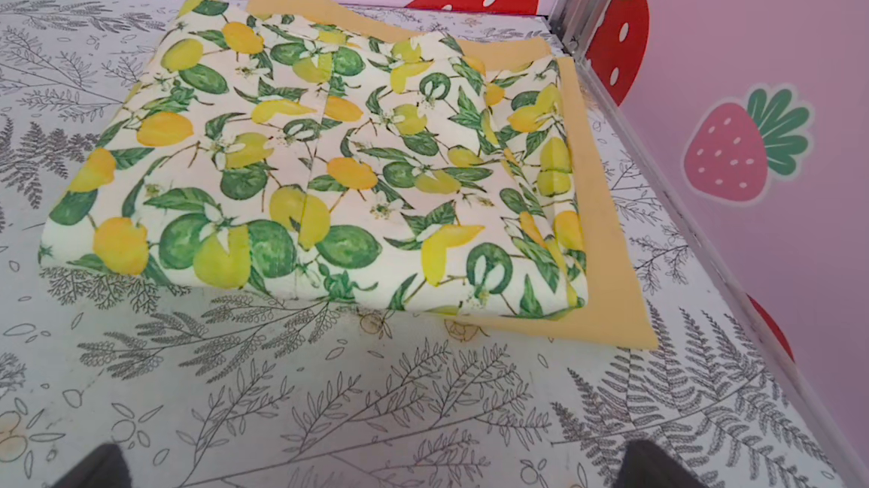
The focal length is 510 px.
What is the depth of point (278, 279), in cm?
19.6
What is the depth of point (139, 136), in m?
0.224
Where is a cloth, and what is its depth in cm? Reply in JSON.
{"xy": [311, 161], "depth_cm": 23.0}
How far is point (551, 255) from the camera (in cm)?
21.7
